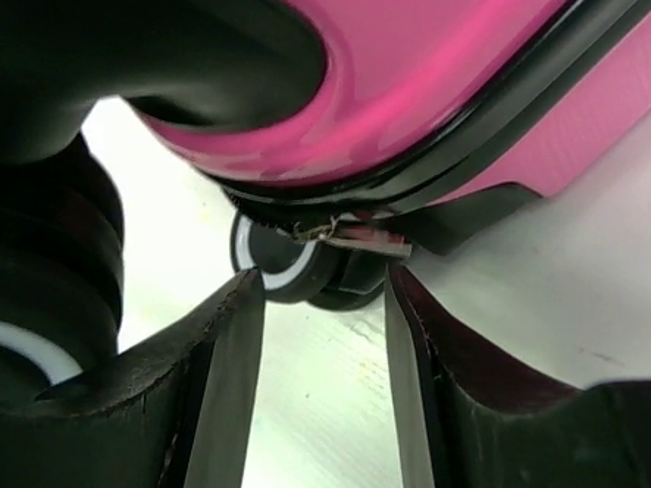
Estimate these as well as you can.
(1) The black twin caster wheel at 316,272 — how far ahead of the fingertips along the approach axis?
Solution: 1.4 inches
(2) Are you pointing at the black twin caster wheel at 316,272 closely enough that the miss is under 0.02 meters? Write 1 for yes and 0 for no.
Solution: 0
